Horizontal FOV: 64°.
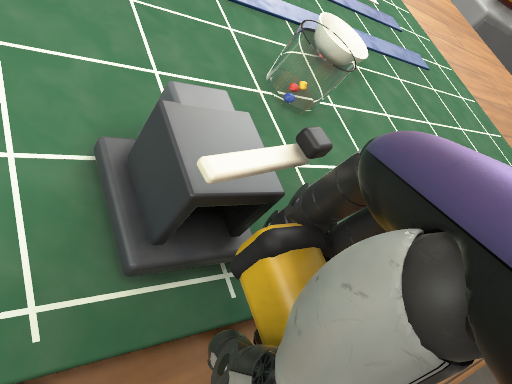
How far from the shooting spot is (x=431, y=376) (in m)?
0.124

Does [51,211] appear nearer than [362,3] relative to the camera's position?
Yes

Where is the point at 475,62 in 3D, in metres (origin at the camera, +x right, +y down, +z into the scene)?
(0.785, -0.463, 1.471)

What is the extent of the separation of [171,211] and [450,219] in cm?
19.3

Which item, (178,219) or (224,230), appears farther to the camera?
(224,230)

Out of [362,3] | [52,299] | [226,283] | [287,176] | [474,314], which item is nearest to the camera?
[474,314]

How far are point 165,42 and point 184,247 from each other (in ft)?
0.930

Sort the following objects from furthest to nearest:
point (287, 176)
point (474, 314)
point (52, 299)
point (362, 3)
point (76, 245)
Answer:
point (362, 3) → point (287, 176) → point (76, 245) → point (52, 299) → point (474, 314)

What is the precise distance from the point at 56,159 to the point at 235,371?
0.223 m

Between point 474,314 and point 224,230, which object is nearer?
point 474,314

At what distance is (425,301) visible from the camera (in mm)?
116

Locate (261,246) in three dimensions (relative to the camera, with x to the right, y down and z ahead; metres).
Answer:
(0.003, 0.031, 0.233)

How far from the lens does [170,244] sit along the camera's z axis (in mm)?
315

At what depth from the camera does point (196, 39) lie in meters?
0.531

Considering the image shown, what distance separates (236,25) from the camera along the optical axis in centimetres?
61.1

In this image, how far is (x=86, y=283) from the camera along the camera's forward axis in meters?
0.286

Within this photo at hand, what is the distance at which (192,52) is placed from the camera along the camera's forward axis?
51.0cm

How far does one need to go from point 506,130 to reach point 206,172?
4.058 feet

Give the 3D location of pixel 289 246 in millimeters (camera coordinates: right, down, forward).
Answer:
(19, 31, 235)

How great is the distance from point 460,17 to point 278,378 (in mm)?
2067

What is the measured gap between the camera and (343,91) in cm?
69.2

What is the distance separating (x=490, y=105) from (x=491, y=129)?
229mm

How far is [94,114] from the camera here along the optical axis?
0.371 meters
